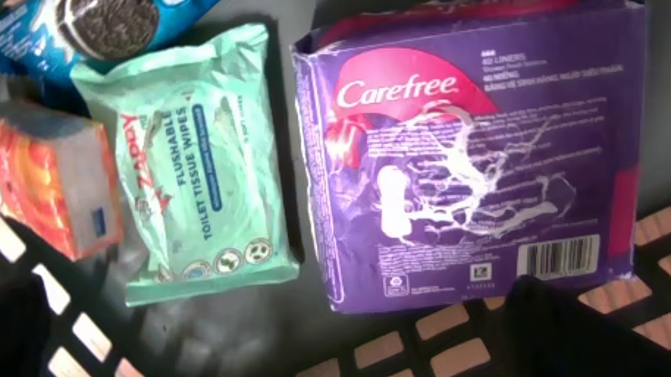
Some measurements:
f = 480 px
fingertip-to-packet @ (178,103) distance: 11.9 cm
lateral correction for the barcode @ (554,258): Right
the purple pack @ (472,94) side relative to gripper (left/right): Right
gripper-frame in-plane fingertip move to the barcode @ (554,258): 11.3 cm to the right, 5.6 cm down
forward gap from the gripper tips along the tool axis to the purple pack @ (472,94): 8.4 cm
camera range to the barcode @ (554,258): 18.8 cm
